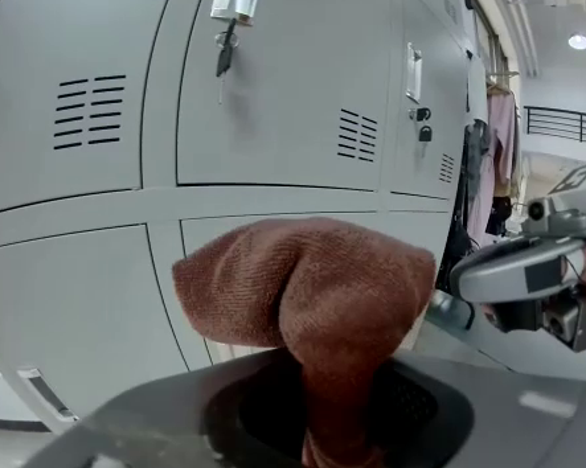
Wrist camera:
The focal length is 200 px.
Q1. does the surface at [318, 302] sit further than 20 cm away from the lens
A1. no

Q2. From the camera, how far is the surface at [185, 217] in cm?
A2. 18.4

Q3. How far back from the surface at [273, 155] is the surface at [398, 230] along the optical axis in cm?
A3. 14.4

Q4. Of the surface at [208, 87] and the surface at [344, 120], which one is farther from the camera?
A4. surface at [344, 120]

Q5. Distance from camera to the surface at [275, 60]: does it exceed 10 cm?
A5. yes

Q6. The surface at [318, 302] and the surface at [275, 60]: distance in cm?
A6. 23.4

